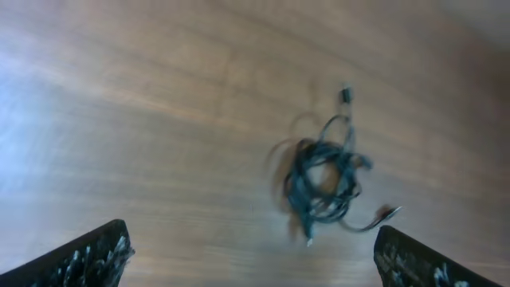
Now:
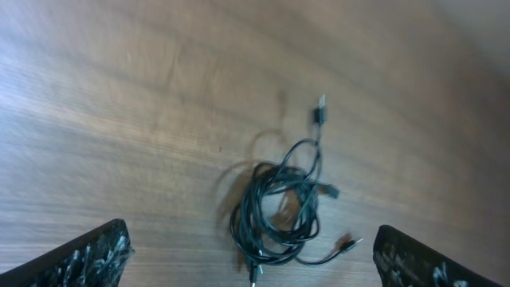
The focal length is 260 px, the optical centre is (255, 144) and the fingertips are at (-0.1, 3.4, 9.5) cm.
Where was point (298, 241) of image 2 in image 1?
[344, 200]
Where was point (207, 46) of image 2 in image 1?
[251, 50]
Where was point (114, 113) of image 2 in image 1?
[187, 103]
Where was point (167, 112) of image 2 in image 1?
[225, 100]
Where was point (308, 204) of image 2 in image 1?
[348, 172]
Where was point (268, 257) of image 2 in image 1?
[319, 217]
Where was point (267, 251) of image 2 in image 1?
[316, 212]
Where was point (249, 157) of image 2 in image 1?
[291, 135]
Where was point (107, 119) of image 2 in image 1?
[182, 107]
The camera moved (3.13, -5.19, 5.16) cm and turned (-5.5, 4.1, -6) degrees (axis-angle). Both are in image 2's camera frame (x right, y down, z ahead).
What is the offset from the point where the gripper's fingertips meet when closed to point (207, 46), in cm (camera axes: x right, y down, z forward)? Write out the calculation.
Same point in image 1: (251, 50)
Lens distortion: small
Without the rotation = (251, 50) rotated by (5.5, -4.1, 6) degrees = (243, 20)
Parallax in x = 243 − 207 = 36 px
Pixels from centre = 243 − 255 = -12 px
Depth = (focal length × move right − pixels from centre × move ahead) / parallax = (260 × 3.13 − (-12) × 5.16) / 36 = (813.8 − (-61.92)) / 36 = 875.72 / 36 = 24.3 cm
Right of the camera = (x − centre x) × depth / focal length = (207 − 255) × 24.3 / 260 = -4.5 cm
Down from the camera = (y − centre y) × depth / focal length = (46 − 144) × 24.3 / 260 = -9.2 cm
Offset = (right, down, depth) − fingertips = (-4.5, -9.2, 24.3) − (-0.1, 3.4, 9.5) = (-4.4, -12.6, 14.8) cm
Between the fingers? no
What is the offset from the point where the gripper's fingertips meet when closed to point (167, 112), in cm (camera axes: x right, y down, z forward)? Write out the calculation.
Same point in image 1: (225, 100)
Lens distortion: small
Without the rotation = (225, 100) rotated by (5.5, -4.1, 6) degrees = (211, 69)
Parallax in x = 211 − 167 = 44 px
Pixels from centre = 211 − 255 = -44 px
Depth = (focal length × move right − pixels from centre × move ahead) / parallax = (260 × 3.13 − (-44) × 5.16) / 44 = (813.8 − (-227.04)) / 44 = 1040.84 / 44 = 23.7 cm
Right of the camera = (x − centre x) × depth / focal length = (167 − 255) × 23.7 / 260 = -8.0 cm
Down from the camera = (y − centre y) × depth / focal length = (112 − 144) × 23.7 / 260 = -2.9 cm
Offset = (right, down, depth) − fingertips = (-8.0, -2.9, 23.7) − (-0.1, 3.4, 9.5) = (-7.9, -6.3, 14.2) cm
Between the fingers? no
